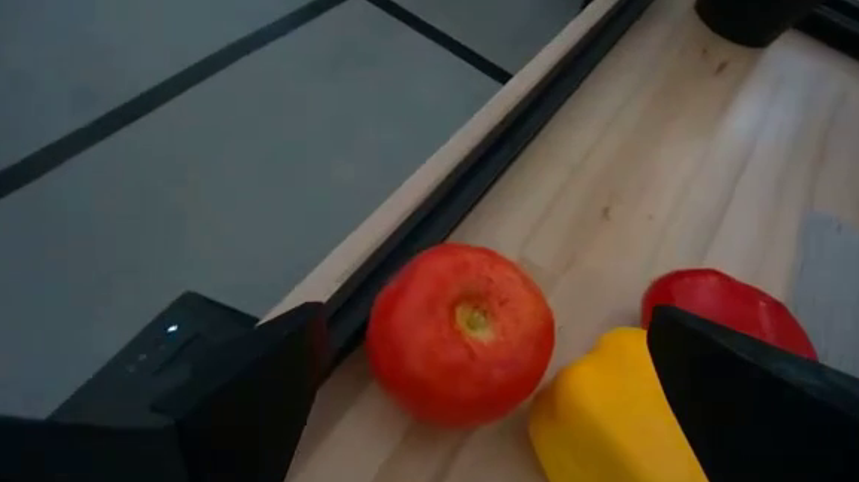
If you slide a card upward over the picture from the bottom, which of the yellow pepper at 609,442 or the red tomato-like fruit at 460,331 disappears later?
the red tomato-like fruit
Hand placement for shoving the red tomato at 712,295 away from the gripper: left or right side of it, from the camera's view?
left
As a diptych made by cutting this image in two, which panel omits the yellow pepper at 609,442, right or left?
left
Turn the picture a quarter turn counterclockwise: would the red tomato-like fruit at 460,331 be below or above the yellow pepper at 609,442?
below
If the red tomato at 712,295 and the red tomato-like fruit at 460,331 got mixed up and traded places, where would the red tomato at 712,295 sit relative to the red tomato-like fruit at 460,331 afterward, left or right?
left
